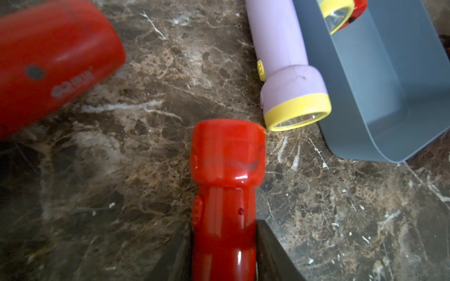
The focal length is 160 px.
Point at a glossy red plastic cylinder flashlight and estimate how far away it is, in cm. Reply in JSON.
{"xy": [232, 251], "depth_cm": 7.3}
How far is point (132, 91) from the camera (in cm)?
11.0
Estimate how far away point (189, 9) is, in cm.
13.5
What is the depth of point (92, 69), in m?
0.084
